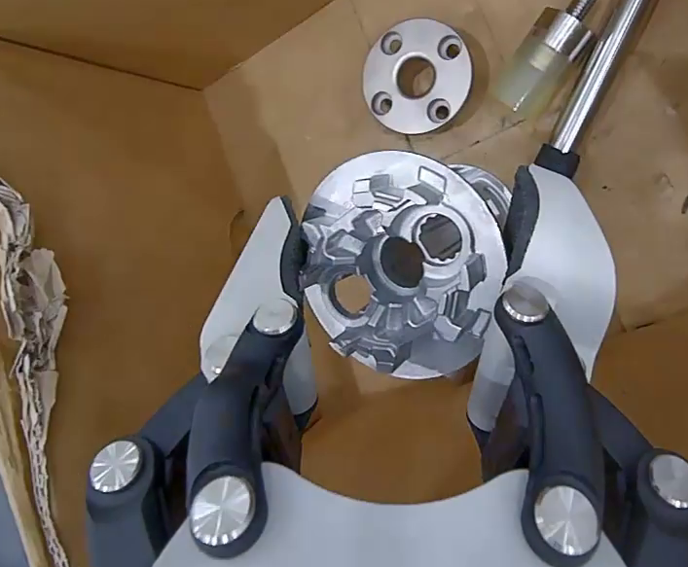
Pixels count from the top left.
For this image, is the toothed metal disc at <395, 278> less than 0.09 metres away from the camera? No
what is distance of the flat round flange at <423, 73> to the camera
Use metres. 0.222 metres or so.
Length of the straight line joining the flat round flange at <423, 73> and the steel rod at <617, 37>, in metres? Just about 0.095 metres.
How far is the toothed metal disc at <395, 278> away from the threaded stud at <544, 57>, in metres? The distance is about 0.143 metres.
